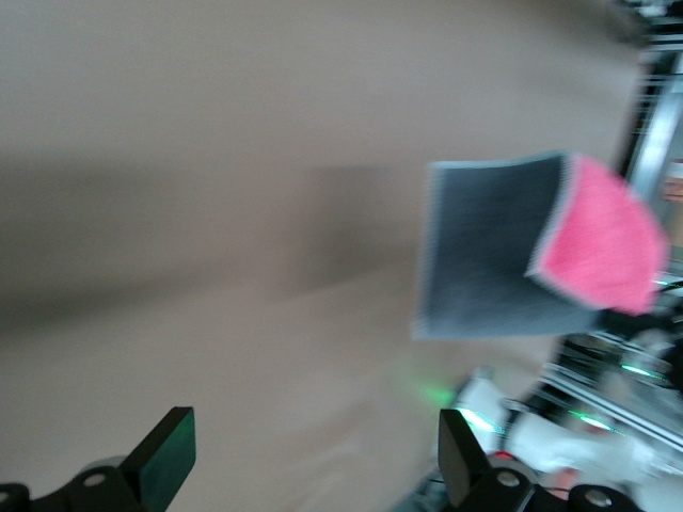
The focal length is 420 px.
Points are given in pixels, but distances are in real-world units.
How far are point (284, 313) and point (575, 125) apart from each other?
2.882 feet

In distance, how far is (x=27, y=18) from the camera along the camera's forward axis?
283 millimetres

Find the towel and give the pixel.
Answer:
(512, 251)

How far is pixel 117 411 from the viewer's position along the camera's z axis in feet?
1.403

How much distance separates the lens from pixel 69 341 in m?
0.373

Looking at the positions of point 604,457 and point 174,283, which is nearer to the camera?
point 174,283

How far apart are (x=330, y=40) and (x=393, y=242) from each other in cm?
31.2

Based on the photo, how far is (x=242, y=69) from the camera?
40.1cm

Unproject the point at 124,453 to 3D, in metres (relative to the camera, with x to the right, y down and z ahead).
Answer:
(-0.239, 0.209, 0.444)

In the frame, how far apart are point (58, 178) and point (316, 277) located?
0.323 metres

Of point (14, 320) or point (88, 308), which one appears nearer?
point (14, 320)

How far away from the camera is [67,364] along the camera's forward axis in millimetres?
377

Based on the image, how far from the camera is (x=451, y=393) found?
99.8cm

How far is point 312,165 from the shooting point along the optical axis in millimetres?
497

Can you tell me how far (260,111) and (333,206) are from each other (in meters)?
0.161

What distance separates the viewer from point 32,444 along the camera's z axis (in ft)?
1.248

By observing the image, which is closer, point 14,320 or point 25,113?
point 25,113

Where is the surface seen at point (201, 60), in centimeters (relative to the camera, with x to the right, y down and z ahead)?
(-13.0, -18.1, 37.1)
